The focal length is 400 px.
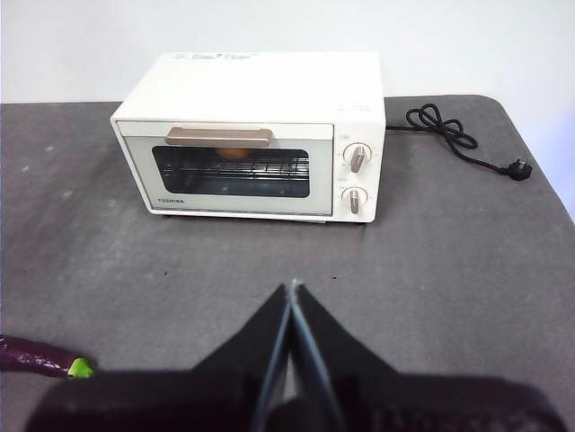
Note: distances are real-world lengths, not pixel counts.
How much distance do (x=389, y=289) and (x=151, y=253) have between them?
36.2cm

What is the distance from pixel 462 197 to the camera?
2.291 ft

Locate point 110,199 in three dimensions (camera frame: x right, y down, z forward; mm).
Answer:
(-325, -27, 720)

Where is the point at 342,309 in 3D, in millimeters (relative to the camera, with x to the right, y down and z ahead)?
(65, 127, 545)

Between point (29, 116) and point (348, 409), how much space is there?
110.8 cm

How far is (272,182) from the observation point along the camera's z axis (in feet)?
2.013

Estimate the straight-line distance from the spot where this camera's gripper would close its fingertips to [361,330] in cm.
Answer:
41.6

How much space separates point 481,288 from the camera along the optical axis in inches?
22.10

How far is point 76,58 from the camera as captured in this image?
2.995ft

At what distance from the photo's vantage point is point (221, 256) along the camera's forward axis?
0.619 meters

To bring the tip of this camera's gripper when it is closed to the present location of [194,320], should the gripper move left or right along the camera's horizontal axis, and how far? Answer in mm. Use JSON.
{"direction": "left", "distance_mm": 133}

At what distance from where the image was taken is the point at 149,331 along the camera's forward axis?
52.9cm

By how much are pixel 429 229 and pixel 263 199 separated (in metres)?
0.269

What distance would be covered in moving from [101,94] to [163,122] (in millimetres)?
556

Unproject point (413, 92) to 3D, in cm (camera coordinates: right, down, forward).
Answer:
(27.8, -28.6, 95.1)

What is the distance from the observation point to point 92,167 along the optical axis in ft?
2.588

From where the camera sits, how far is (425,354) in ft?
1.629

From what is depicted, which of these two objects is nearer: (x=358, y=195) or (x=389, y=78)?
(x=358, y=195)

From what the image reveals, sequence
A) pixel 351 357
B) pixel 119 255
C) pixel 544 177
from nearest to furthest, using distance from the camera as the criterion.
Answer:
1. pixel 351 357
2. pixel 119 255
3. pixel 544 177

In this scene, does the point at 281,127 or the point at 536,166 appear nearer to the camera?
the point at 281,127

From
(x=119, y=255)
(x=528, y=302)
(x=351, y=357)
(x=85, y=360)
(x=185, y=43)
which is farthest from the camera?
(x=185, y=43)

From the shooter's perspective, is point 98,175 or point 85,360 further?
point 98,175

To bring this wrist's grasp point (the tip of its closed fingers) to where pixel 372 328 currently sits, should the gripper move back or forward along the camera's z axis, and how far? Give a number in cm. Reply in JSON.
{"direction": "forward", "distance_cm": 39.0}

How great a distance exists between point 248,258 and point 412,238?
257 mm

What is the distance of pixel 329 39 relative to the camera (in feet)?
2.854

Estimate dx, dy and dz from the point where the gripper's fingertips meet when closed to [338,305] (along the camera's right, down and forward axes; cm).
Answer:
(5.9, 9.8, 41.7)

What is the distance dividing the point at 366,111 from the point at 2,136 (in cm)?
81.5
